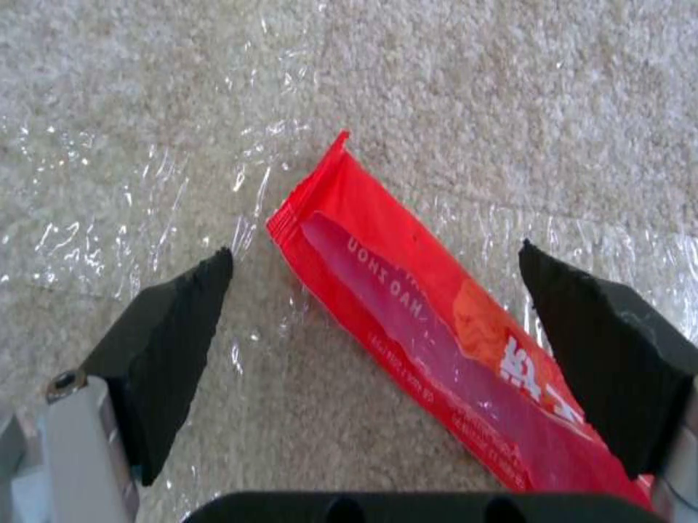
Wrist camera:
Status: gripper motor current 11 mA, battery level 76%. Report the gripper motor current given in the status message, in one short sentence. The gripper motor current is 11 mA.
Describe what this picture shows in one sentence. A long red packet with white lettering lies on a beige carpet with clear, shiny plastic on it, between the open black fingers of a gripper.
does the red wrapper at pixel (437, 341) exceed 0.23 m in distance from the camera no
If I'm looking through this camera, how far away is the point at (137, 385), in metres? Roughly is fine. 0.07 m or so.
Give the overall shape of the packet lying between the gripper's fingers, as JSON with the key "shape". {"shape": "long, narrow rectangle"}
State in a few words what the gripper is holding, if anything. Nothing; its fingers are open
